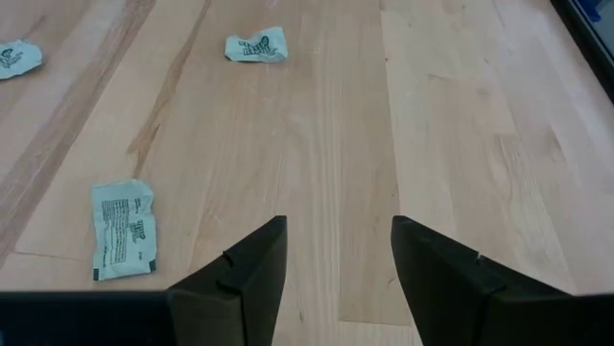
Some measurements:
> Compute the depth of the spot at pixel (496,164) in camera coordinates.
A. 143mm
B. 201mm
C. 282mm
C. 282mm
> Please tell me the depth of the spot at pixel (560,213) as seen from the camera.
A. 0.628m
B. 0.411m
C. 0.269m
C. 0.269m
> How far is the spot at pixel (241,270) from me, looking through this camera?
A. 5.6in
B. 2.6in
B. 2.6in
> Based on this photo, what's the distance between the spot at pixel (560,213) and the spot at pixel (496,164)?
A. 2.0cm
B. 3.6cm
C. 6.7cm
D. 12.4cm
C. 6.7cm
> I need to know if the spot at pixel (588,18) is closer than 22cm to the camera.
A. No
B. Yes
A. No
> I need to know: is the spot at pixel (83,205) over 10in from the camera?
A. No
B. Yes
A. No
